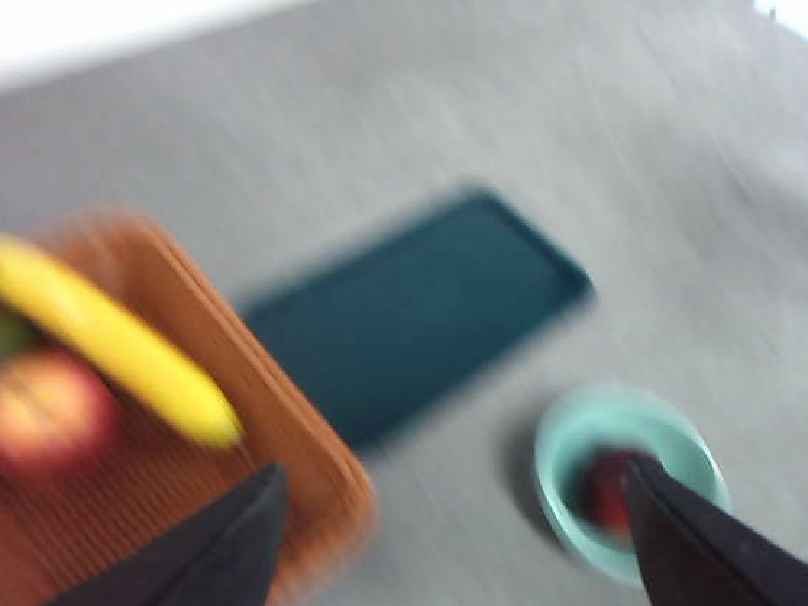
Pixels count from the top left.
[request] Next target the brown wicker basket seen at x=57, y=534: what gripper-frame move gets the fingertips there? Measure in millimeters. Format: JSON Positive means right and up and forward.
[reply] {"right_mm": -235, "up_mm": -180, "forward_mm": 212}
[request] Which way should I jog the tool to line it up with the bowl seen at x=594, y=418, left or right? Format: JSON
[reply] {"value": "right"}
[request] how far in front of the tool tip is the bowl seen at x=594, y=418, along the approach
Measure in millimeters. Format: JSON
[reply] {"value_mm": 314}
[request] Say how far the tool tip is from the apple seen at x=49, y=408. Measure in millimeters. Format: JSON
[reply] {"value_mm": 326}
